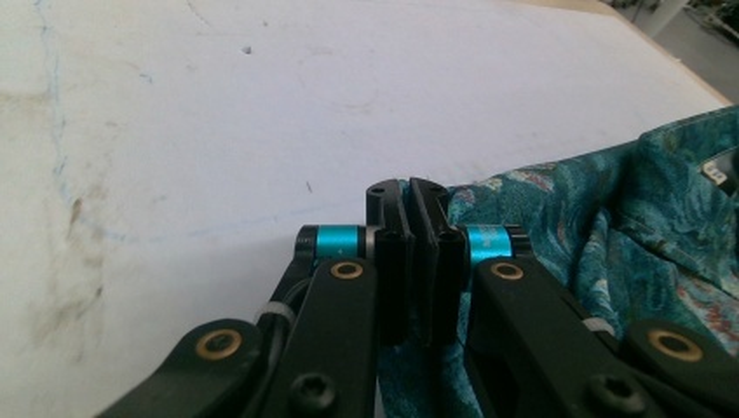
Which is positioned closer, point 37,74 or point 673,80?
point 37,74

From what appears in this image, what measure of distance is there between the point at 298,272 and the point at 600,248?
0.579 feet

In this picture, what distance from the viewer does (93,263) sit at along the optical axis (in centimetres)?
12.5

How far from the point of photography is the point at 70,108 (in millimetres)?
157

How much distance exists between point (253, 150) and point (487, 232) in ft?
0.40

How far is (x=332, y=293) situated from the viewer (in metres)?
0.07

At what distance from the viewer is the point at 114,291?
0.400 feet

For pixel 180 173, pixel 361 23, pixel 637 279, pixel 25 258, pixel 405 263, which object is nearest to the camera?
pixel 405 263

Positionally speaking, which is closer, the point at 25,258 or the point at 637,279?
the point at 25,258

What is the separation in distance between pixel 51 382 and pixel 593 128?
1.126 feet

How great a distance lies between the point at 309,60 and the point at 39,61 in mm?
129

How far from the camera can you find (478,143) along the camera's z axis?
0.23 metres

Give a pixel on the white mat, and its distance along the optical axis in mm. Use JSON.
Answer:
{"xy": [216, 105], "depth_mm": 184}

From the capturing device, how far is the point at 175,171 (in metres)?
0.15

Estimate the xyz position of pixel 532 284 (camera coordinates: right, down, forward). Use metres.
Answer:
(0.030, 0.014, 0.070)

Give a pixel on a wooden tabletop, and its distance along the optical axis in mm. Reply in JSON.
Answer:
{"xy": [685, 77], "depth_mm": 454}

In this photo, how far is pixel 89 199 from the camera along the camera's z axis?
5.40 inches

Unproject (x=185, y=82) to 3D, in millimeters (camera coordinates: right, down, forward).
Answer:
(-91, -63, 186)

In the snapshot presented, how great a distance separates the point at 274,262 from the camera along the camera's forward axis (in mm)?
146
